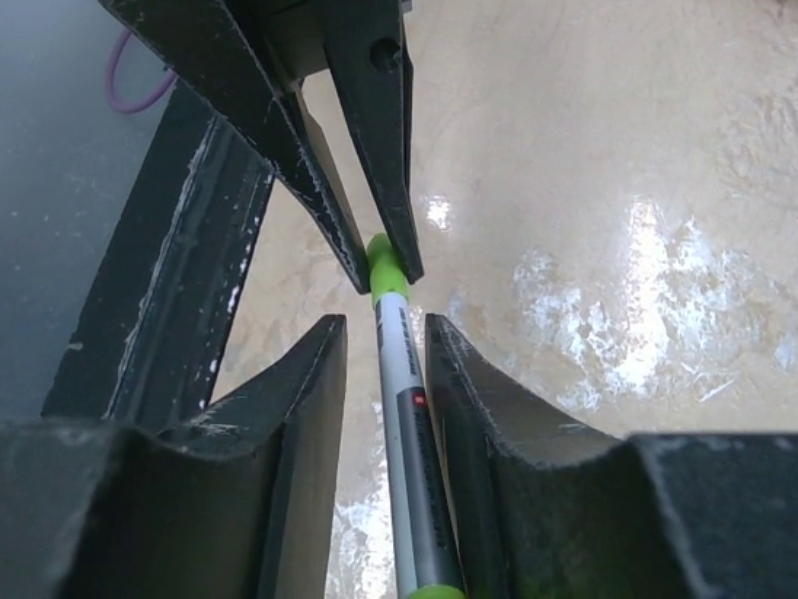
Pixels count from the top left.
Prompt: For the marker at (424, 537) and the small green cap at (388, 279) to be equally far from the camera by moving only the small green cap at (388, 279), should the small green cap at (388, 279) go away from the camera or toward the camera?
Response: toward the camera

Prompt: If a torch held at the camera lights two identical objects, which ends up lit more strongly, the small green cap at (388, 279) or the marker at (424, 537)?
Response: the marker

Prompt: To drag a selection box from the center of the marker at (424, 537) to the center of the small green cap at (388, 279) in top-origin pixel coordinates, would the y displacement be negative or positive?
Response: negative

